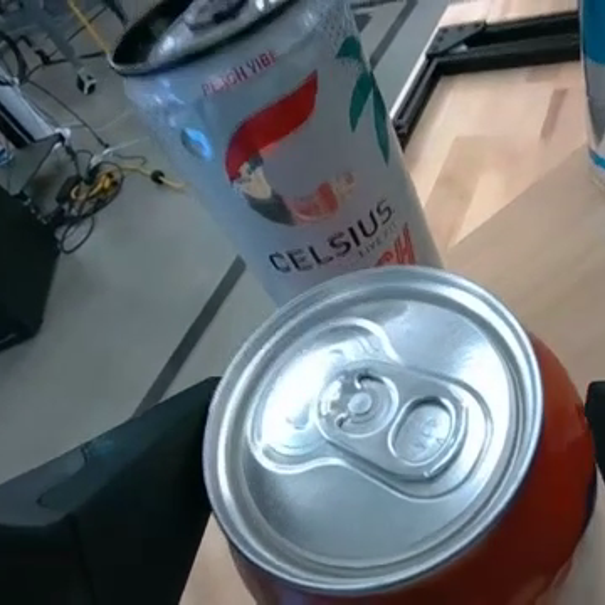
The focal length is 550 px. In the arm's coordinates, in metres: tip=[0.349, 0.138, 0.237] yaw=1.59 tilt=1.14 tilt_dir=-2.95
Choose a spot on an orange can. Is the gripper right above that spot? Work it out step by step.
Orange can: at (397, 446)
Spot straight below the gripper: (411, 402)
Error right in the image ≈ 0.003 m
Error up in the image ≈ -0.022 m
Image right, in the arm's axes = (cos(yaw), sin(yaw)) = (cos(1.59), sin(1.59)) = (-0.019, 1.000)
Image up, in the arm's axes = (-sin(yaw), cos(yaw)) = (-1.000, -0.019)
Move = error right × image right + error up × image up = 0.003 × (-0.019, 1.000) + (-0.022) × (-1.000, -0.019) = (0.022, 0.003) m
Target = tip + move = (0.349, 0.138) + (0.022, 0.003) = (0.371, 0.141) m
Distance to move = √(0.022² + 0.003²) = 0.022 m
Lined up (within 0.02 m)? 0.022 ≥ 0.02, so no
